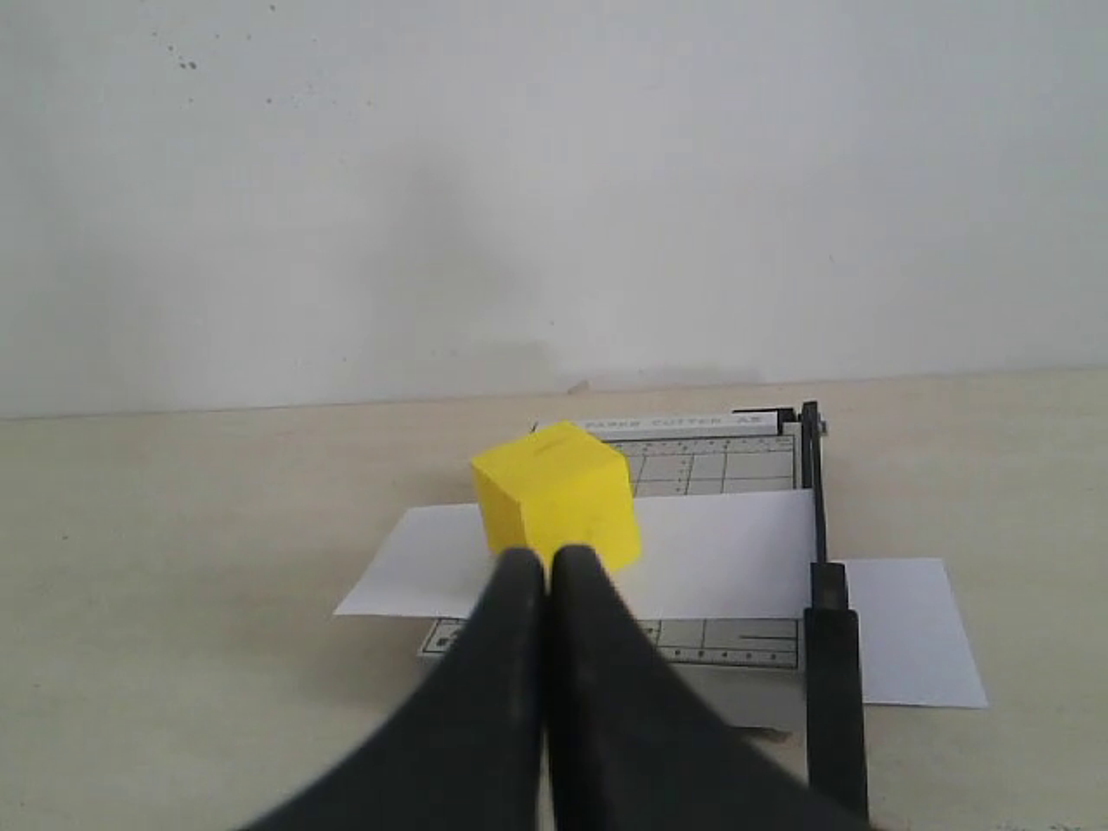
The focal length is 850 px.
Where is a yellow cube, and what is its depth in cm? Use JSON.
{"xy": [551, 485], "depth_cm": 41.0}
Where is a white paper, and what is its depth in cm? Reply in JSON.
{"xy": [918, 658], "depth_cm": 40.0}
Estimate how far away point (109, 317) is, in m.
0.837
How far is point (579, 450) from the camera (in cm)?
43.8
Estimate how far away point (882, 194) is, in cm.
61.9
